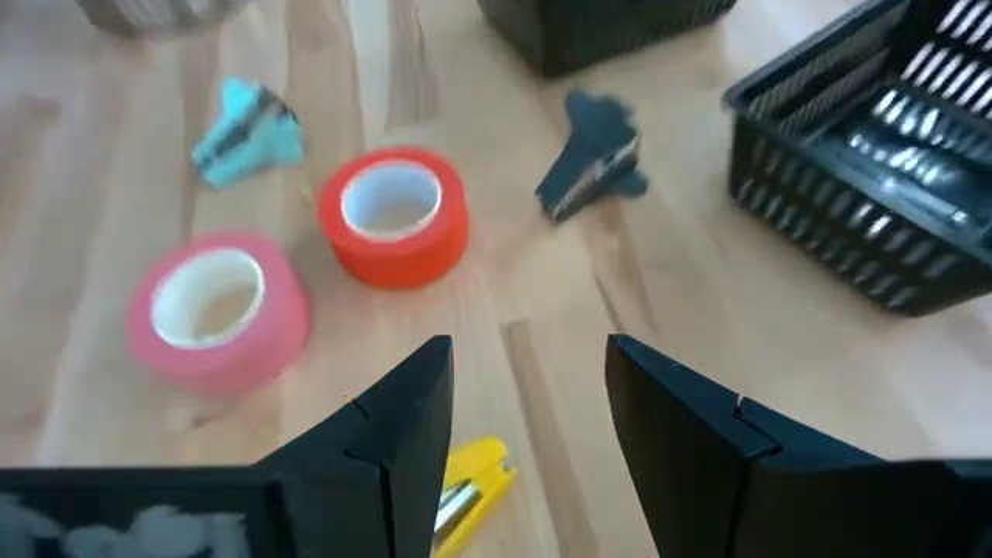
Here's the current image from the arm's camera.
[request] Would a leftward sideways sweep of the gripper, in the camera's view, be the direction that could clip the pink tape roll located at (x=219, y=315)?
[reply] Yes
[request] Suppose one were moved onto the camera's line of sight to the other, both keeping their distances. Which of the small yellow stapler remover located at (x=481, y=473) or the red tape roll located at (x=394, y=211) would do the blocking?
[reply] The small yellow stapler remover
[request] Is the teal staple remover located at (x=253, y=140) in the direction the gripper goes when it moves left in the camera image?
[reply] Yes
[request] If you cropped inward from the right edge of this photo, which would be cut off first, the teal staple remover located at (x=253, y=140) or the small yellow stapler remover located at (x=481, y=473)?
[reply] The small yellow stapler remover
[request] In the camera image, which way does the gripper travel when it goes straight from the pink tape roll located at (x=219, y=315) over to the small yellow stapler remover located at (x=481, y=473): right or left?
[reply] Right
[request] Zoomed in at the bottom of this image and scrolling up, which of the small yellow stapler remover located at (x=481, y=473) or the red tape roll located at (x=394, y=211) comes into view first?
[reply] The small yellow stapler remover
